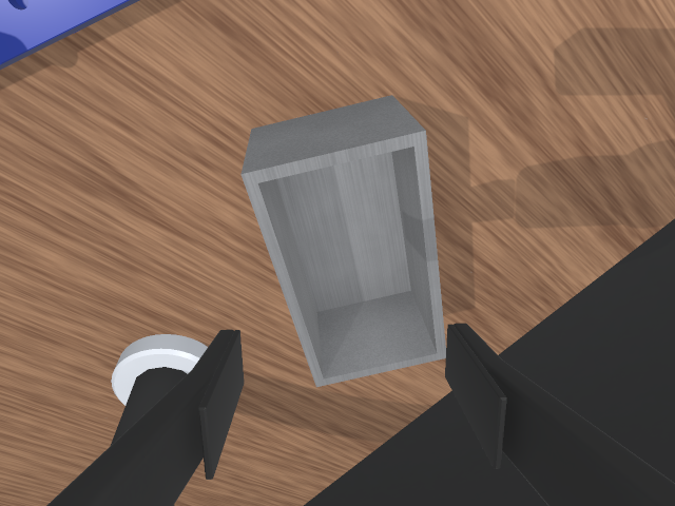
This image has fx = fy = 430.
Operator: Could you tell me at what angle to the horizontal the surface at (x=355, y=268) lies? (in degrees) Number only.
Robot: 0
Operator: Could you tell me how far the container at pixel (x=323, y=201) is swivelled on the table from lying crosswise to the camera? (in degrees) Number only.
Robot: 78
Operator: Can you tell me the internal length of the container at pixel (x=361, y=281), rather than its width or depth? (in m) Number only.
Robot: 0.150
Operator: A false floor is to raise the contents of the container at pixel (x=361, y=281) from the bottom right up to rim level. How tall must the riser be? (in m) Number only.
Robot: 0.072
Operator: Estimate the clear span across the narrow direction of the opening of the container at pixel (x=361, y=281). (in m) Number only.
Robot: 0.080
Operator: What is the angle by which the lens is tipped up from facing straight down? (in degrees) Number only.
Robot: 33
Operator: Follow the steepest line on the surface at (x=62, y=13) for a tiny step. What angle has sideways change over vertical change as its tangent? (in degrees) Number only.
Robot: 90
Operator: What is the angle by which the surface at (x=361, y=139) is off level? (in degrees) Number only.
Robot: 90
